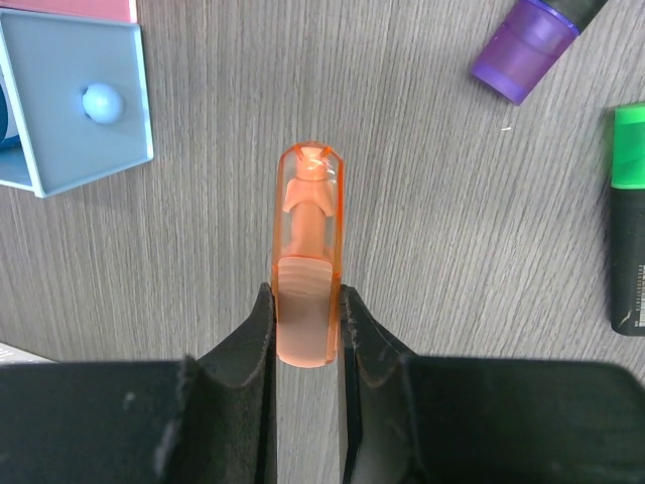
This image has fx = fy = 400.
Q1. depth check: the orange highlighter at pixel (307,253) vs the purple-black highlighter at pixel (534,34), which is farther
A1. The purple-black highlighter

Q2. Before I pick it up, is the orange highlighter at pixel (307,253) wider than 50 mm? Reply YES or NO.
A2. NO

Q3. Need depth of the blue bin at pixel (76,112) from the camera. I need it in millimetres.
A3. 182 mm

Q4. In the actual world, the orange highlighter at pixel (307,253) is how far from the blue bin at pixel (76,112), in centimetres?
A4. 14 cm

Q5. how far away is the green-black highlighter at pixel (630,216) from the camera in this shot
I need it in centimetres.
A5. 16 cm

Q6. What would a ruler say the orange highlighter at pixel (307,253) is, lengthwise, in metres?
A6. 0.08 m

